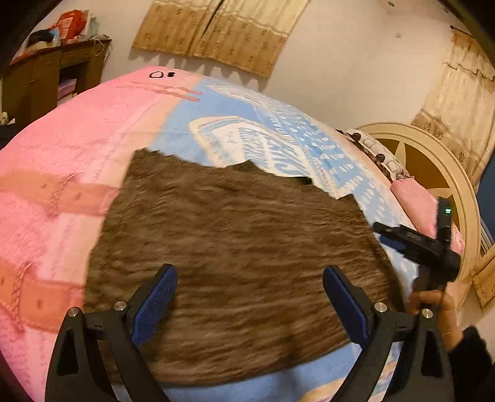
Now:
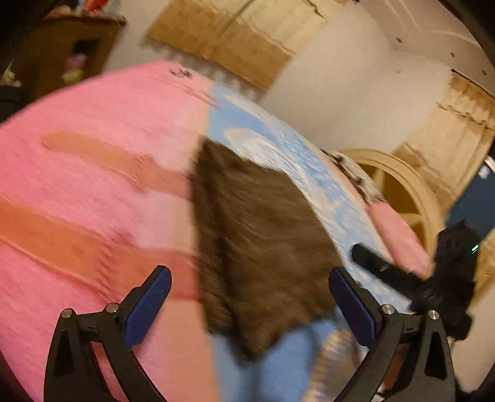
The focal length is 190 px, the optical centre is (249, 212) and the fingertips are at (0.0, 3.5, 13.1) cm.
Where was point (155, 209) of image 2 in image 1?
[61, 234]
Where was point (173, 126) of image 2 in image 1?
[117, 132]
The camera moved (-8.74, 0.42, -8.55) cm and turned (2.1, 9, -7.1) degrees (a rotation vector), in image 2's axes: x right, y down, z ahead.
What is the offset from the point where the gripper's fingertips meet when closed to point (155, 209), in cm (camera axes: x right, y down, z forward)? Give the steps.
Match in image 1: (61, 234)
Lens distortion: too large to triangulate
Depth by eye ≈ 15.7 cm
Right of the camera ≈ -8.4 cm
Down from the camera ≈ -0.2 cm
Offset = (right, down, depth) - fingertips = (-8.4, -0.2, 15.7) - (0.0, 3.5, 13.1) = (-8.4, -3.7, 2.6) cm
Would closing now pinch that exact spot? no
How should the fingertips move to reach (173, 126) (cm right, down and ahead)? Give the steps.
Match in image 1: (117, 132)
Lens distortion: too large to triangulate
Depth by eye ≈ 27.0 cm
Right of the camera ≈ -12.5 cm
Down from the camera ≈ -14.1 cm
Offset = (right, down, depth) - fingertips = (-12.5, -14.1, 27.0) - (0.0, 3.5, 13.1) = (-12.5, -17.6, 13.9) cm
Would closing now pinch that exact spot? no
